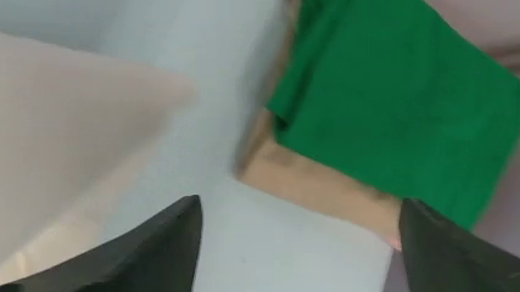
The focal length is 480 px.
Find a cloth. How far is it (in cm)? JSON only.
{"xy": [384, 97], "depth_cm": 41.2}
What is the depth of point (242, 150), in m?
0.412
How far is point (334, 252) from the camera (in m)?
0.476
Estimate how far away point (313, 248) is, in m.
0.460
